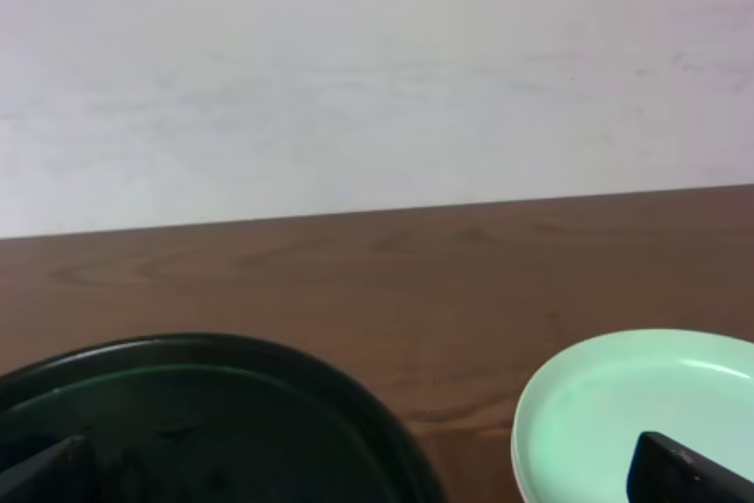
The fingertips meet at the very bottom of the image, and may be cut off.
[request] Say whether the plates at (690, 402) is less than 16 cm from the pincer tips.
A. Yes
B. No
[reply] B. No
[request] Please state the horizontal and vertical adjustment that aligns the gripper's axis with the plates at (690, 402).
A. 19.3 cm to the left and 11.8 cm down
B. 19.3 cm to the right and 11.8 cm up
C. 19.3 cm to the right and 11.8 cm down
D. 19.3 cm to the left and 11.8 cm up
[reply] C. 19.3 cm to the right and 11.8 cm down
